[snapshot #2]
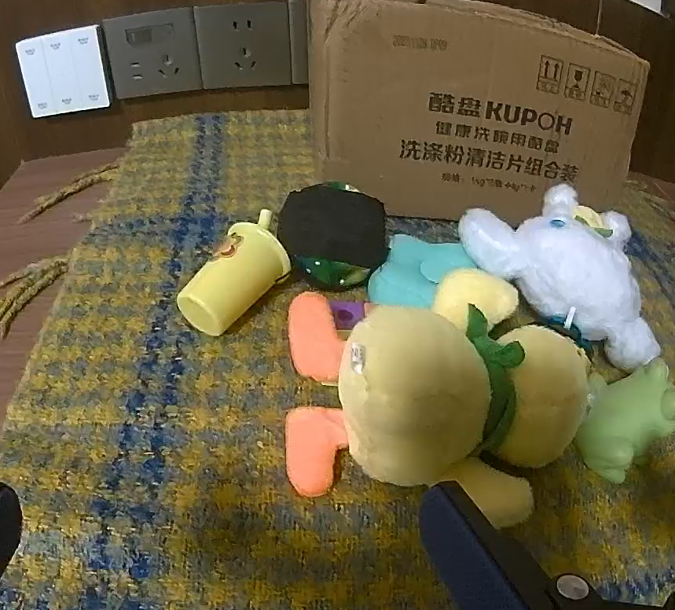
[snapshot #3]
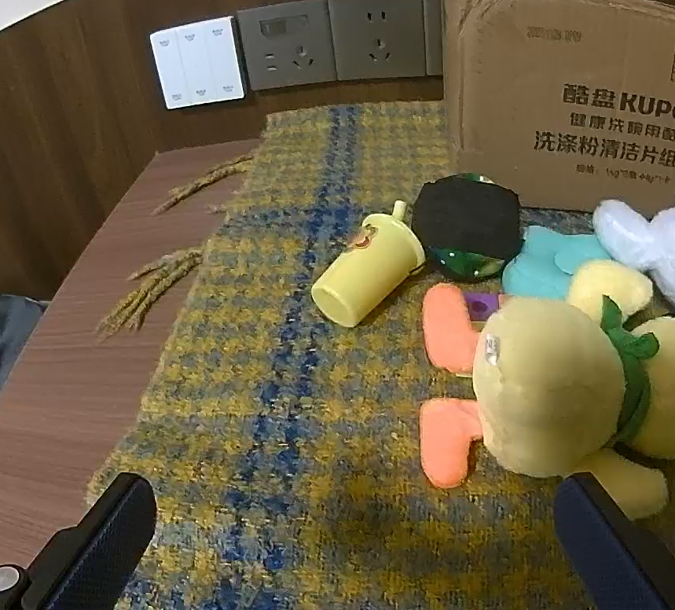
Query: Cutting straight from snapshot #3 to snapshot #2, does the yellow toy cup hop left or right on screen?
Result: left
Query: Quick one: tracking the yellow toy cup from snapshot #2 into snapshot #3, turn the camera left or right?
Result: right
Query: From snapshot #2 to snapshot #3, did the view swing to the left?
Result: yes
